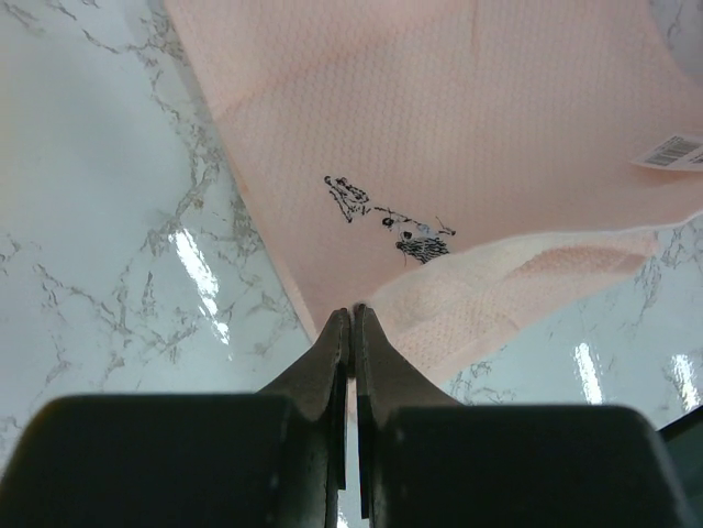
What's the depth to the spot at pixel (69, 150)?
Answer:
Roughly 213 mm
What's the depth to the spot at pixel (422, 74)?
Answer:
Roughly 235 mm
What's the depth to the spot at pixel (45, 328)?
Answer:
Roughly 225 mm
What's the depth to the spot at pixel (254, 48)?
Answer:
Roughly 217 mm
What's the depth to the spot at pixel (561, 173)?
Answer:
Roughly 248 mm
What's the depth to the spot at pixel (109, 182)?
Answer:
Roughly 219 mm
